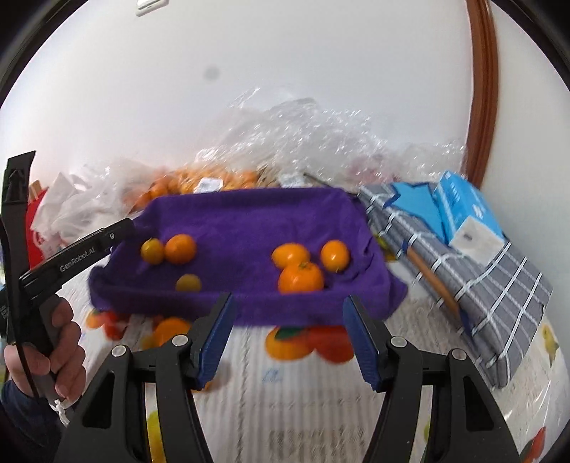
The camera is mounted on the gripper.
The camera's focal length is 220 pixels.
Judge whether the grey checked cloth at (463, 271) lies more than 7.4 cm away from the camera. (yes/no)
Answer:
yes
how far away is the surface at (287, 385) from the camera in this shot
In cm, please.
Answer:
15.6 cm
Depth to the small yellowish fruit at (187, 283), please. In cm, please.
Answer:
20.8 cm
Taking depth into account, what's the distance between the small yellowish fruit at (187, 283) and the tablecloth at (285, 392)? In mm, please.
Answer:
142 mm
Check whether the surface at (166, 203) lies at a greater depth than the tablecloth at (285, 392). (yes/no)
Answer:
yes
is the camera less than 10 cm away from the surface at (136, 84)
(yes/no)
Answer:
no
